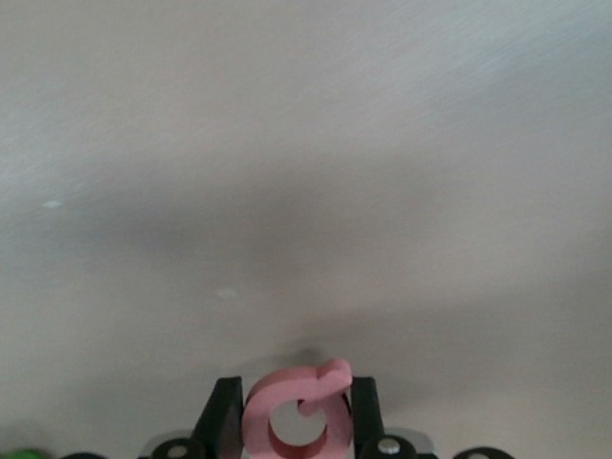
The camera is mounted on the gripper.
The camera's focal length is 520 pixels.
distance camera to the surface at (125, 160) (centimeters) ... 17
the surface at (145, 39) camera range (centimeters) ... 16
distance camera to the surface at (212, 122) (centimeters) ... 16
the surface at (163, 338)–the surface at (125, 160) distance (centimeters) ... 6
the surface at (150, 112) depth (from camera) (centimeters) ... 17
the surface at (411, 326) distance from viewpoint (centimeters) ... 17
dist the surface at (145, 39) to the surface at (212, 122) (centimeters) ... 3
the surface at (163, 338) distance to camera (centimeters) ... 18
